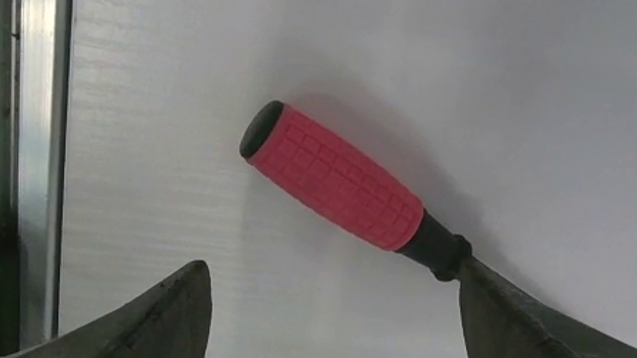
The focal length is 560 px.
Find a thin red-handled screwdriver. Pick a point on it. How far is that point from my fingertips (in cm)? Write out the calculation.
Where the fingertips would meet: pixel (333, 278), depth ≈ 14.9 cm
Thin red-handled screwdriver: pixel (324, 171), depth ≈ 15.1 cm
Ahead = object depth - fingertip depth = 15.1 - 14.9 = 0.2 cm
Right of the fingertips ≈ -0.3 cm
Down from the fingertips ≈ -2.9 cm
Total distance = sqrt(ahead^2 + right^2 + down^2) = sqrt(0.2^2 + (-0.3)^2 + (-2.9)^2) = 2.9 cm
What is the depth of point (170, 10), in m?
0.15
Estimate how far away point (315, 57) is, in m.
0.16
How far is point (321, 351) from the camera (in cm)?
20.0
